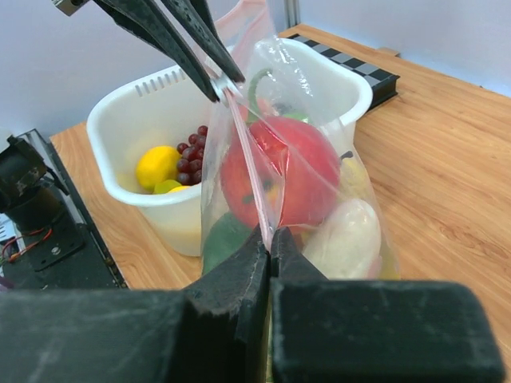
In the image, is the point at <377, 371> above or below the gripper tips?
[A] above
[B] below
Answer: [B] below
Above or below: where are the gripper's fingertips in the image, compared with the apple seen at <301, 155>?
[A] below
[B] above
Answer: [A] below
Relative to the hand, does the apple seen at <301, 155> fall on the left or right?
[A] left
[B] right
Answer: [B] right
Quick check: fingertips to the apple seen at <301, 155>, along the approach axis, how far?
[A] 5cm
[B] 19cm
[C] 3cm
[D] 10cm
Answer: [A] 5cm
